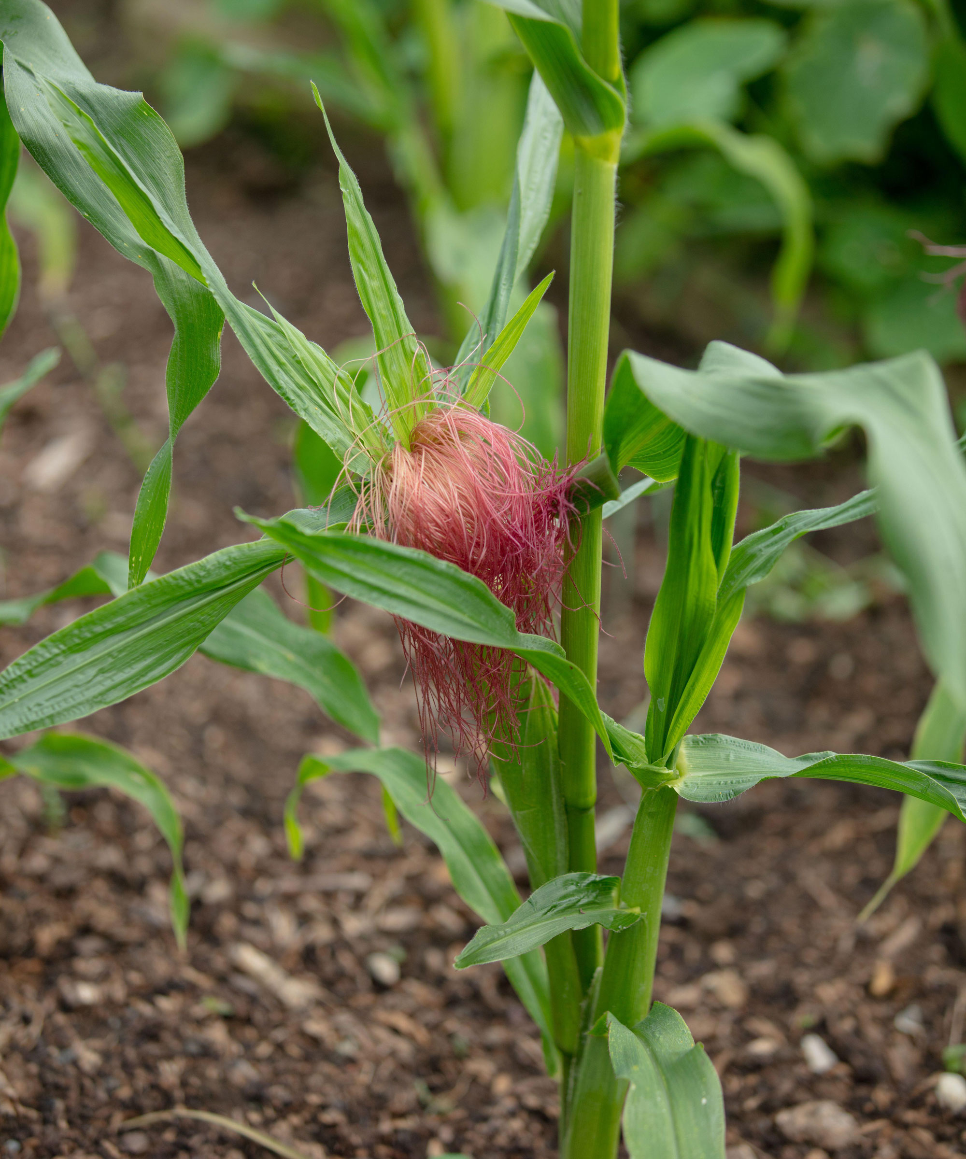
straight-line distance the point at column 872, row 922 to the pebble at pixel column 817, row 1124: 17.1 centimetres.
distance between the vertical stem segment at pixel column 587, row 549 and the point at column 116, row 120: 22.6 centimetres.
more remote of the pebble at pixel column 817, row 1124 and the vertical stem segment at pixel column 587, row 549: The pebble.
viewer distance to the point at column 116, row 120: 49.3 centimetres.
viewer distance to the point at column 159, row 659: 49.2 centimetres.
